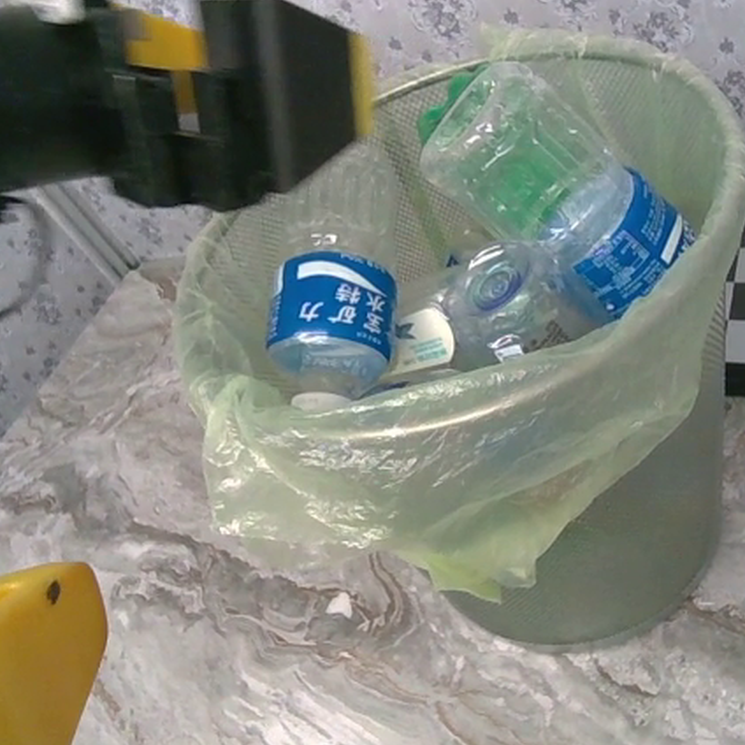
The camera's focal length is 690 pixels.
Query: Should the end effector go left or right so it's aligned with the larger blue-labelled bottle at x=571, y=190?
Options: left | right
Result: right
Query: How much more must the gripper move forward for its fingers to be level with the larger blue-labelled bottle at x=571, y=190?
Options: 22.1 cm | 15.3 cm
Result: 22.1 cm
